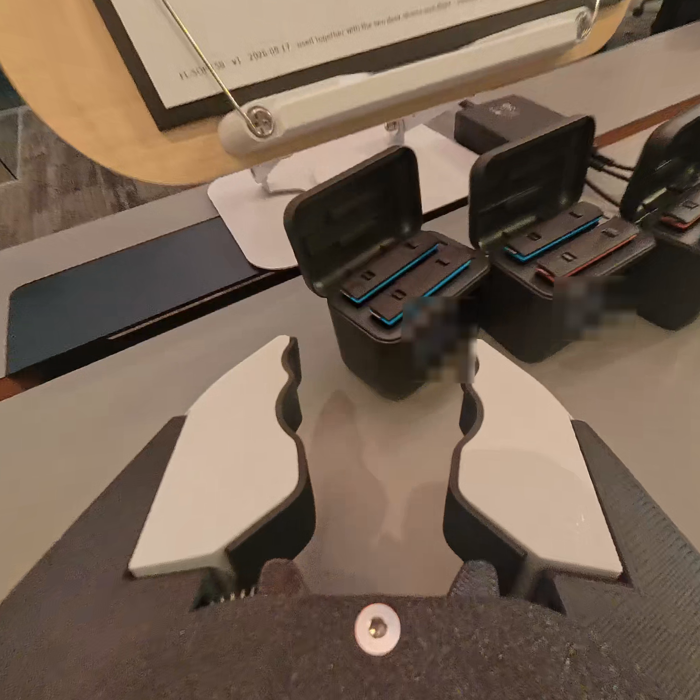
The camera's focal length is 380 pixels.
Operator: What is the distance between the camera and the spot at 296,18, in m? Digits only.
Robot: 0.18
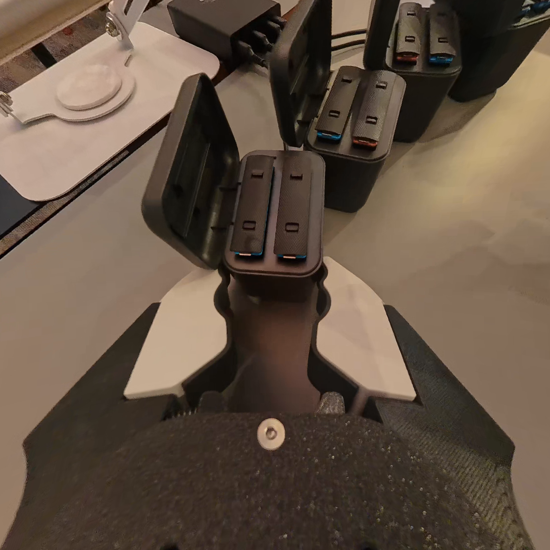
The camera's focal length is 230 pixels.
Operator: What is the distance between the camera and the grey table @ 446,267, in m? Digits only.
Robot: 0.15
